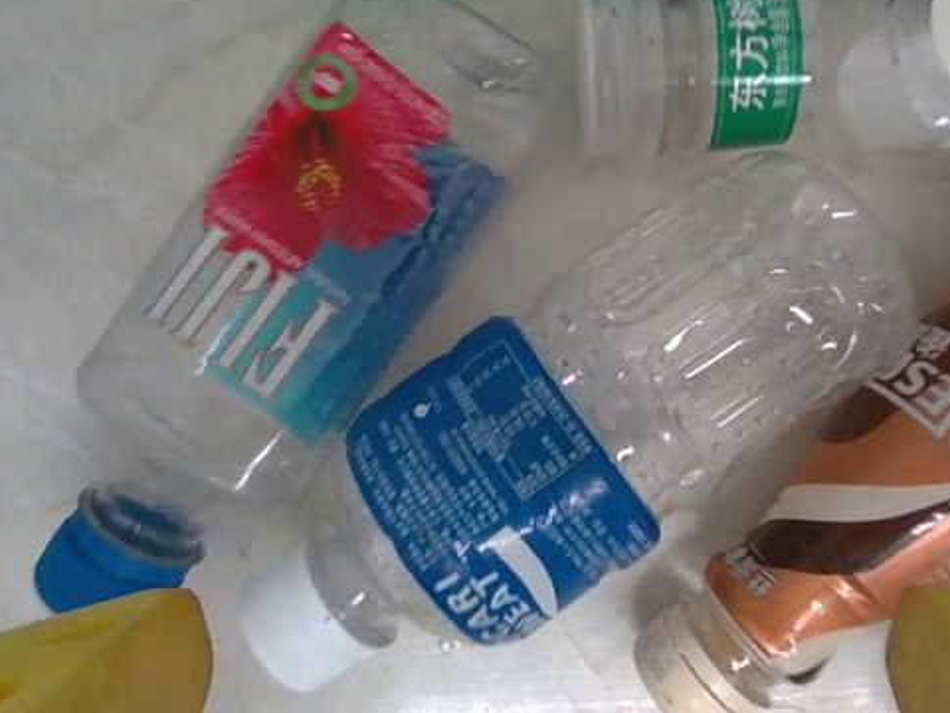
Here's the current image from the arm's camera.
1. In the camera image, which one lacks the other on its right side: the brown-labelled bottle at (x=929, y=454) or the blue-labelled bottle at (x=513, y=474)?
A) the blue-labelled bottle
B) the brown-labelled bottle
B
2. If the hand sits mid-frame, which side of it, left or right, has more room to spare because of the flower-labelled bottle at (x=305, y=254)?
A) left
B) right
B
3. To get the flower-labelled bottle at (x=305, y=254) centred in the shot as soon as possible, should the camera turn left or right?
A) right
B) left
B
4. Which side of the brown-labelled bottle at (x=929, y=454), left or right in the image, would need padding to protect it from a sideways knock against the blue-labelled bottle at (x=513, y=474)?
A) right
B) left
B
